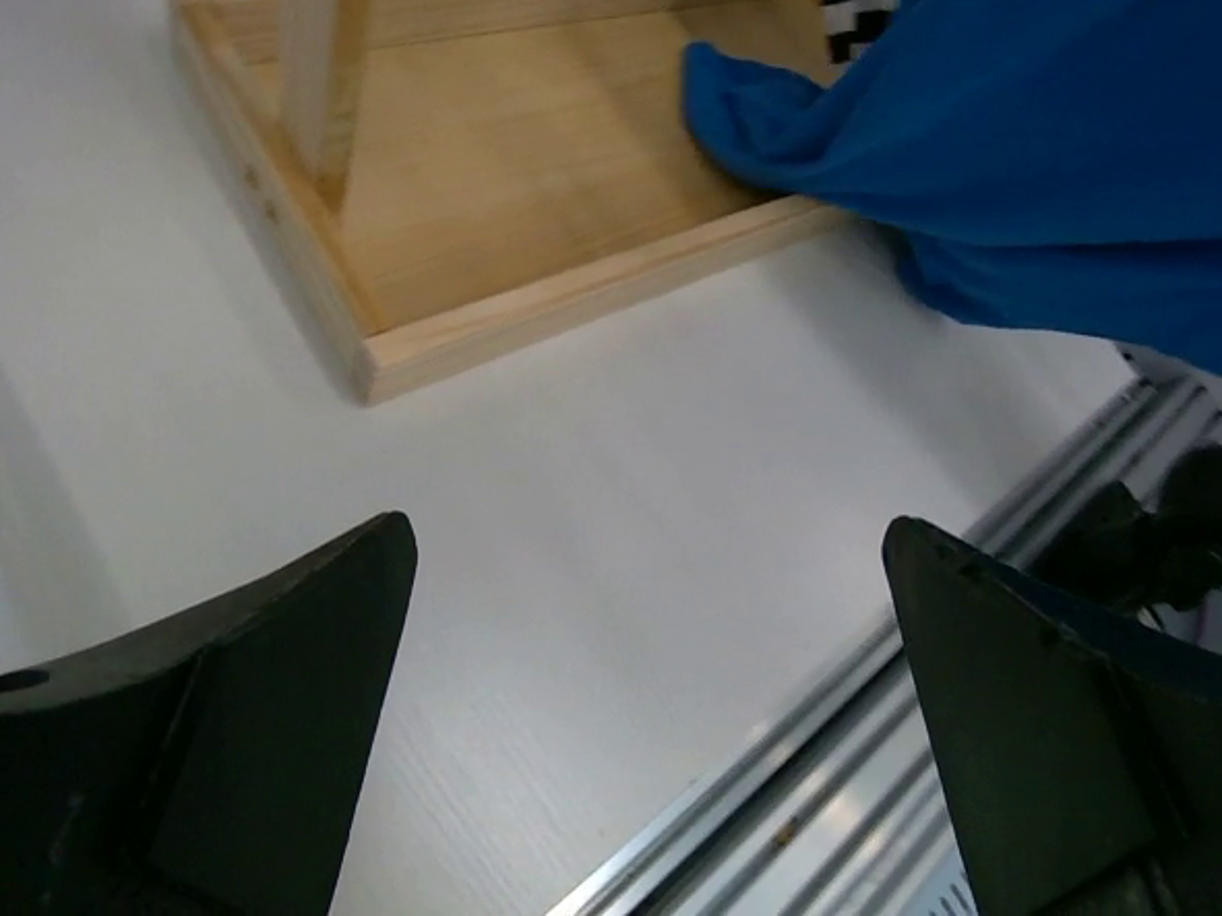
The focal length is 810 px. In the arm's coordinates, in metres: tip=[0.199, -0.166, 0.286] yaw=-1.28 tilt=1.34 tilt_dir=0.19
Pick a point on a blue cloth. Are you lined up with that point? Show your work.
Blue cloth: pixel (1082, 118)
Where the gripper would land if lowered straight down: (411, 703)
Error right in the picture ≈ 0.256 m
Error up in the picture ≈ 0.274 m
Picture right, in the arm's axes = (cos(yaw), sin(yaw)) = (cos(-1.28), sin(-1.28)) = (0.287, -0.958)
Picture up, in the arm's axes = (-sin(yaw), cos(yaw)) = (0.958, 0.287)
Move = error right * picture right + error up * picture up = 0.256 * (0.287, -0.958) + 0.274 * (0.958, 0.287) = (0.336, -0.167) m
New position = tip + move = (0.199, -0.166) + (0.336, -0.167) = (0.535, -0.333) m
Length of the move = sqrt(0.336^2 + (-0.167)^2) = 0.375 m
Lined up (within 0.02 m)? 0.375 >= 0.02, so no
